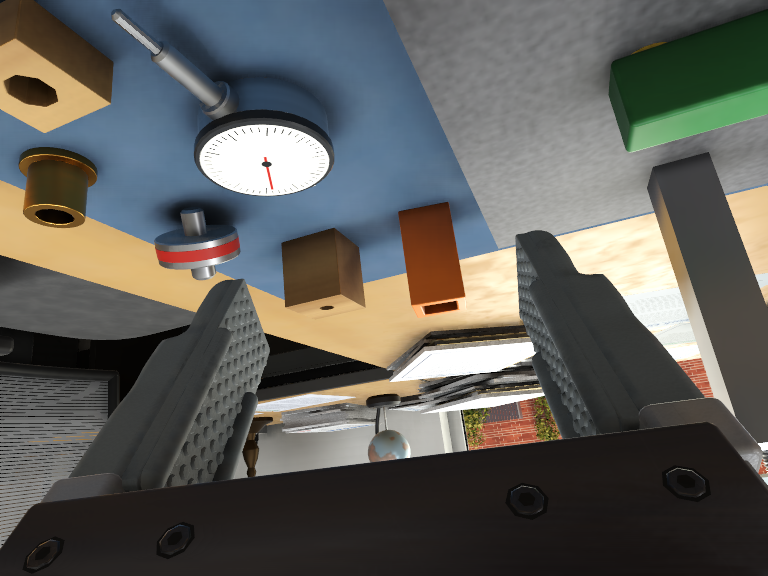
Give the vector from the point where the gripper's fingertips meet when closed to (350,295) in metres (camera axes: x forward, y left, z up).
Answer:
(0.167, 0.022, -0.002)

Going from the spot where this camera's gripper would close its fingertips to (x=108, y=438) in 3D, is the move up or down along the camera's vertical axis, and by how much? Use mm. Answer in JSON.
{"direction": "down", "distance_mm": 27}

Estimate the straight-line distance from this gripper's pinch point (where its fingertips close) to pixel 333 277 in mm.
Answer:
161

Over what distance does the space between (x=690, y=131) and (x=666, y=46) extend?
2.4 centimetres

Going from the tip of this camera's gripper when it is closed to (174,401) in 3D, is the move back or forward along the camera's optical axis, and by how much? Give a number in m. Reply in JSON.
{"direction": "back", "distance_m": 0.051}

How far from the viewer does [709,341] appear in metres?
0.179

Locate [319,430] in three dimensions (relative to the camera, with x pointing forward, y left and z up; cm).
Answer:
(161.8, 21.1, -46.6)

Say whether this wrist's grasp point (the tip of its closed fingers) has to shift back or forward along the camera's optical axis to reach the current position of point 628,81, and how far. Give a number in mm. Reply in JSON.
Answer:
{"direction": "back", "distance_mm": 19}

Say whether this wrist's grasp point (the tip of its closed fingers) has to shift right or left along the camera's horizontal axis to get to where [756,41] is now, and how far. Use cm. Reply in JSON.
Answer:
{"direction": "right", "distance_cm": 9.4}

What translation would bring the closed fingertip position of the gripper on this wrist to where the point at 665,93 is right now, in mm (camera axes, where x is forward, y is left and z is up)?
(-24, -74, 53)

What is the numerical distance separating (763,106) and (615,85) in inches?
1.45

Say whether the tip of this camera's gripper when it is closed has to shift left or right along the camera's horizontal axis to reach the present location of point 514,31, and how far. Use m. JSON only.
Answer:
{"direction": "right", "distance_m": 0.033}

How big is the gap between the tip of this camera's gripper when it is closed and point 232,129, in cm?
8.8

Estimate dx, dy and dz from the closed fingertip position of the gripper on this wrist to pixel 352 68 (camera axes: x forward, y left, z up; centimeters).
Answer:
(3.7, 1.2, 8.7)

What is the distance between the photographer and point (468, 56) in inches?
5.13

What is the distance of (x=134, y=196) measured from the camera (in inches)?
10.14

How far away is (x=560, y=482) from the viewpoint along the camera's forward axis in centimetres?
5.9

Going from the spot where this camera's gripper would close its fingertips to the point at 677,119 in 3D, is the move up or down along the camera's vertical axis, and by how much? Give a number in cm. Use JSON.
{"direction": "up", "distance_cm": 4.7}

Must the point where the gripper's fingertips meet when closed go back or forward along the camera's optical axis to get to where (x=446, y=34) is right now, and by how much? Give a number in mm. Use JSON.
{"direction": "back", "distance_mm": 31}

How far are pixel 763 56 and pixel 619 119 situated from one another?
0.034 meters
